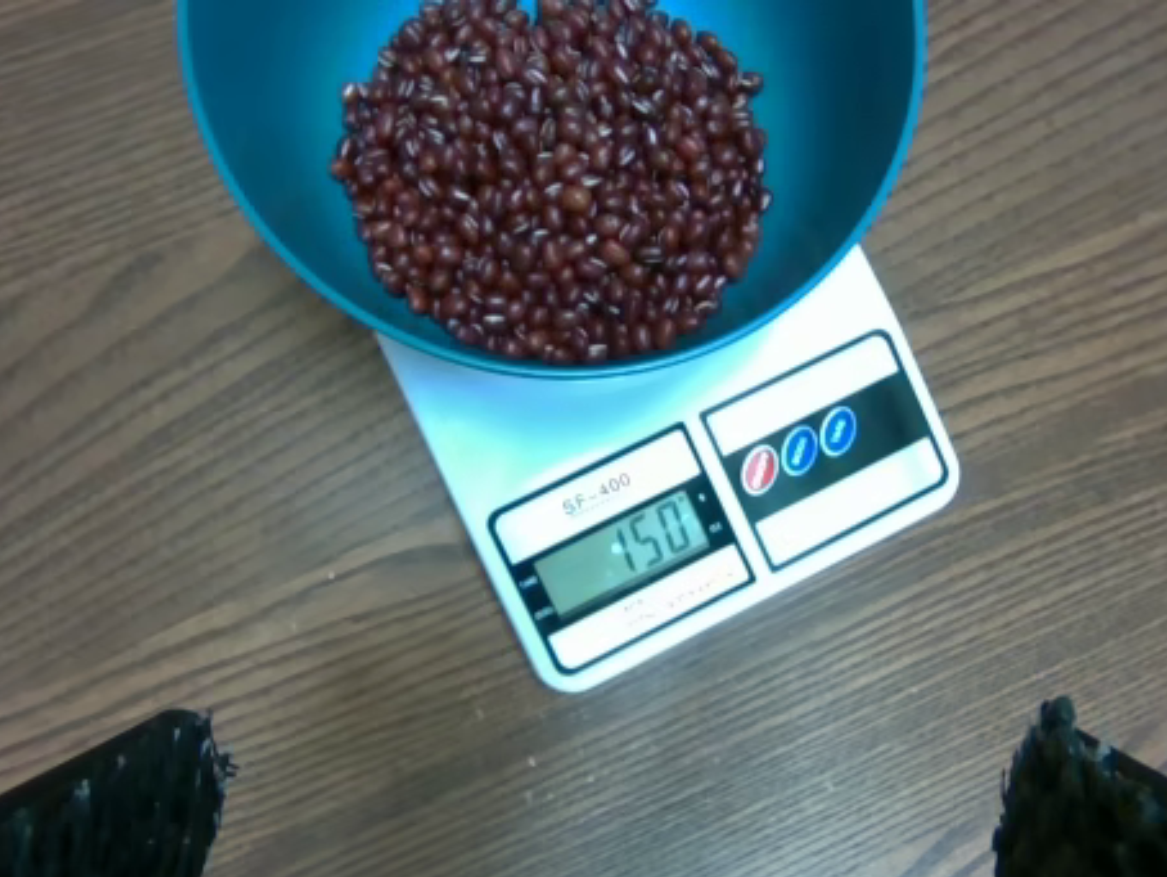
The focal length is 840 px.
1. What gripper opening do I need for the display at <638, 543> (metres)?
0.019 metres
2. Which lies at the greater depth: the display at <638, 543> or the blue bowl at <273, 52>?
the display
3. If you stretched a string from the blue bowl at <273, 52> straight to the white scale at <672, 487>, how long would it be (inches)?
6.3 inches
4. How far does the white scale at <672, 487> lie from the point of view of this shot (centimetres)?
26.0 centimetres
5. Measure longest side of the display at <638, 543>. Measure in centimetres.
5.3 centimetres
